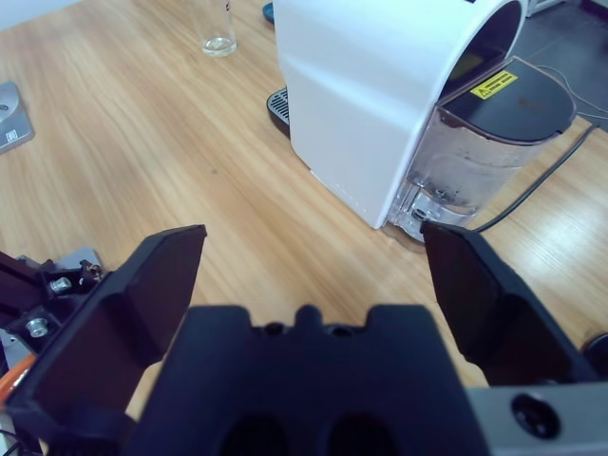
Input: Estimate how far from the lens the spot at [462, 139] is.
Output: 19.2 cm
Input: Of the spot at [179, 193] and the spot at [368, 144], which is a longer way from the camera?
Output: The spot at [179, 193]
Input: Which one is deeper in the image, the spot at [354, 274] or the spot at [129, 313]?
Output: The spot at [354, 274]
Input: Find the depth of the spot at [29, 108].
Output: 45.0 cm
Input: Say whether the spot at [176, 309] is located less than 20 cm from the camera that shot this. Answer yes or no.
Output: Yes
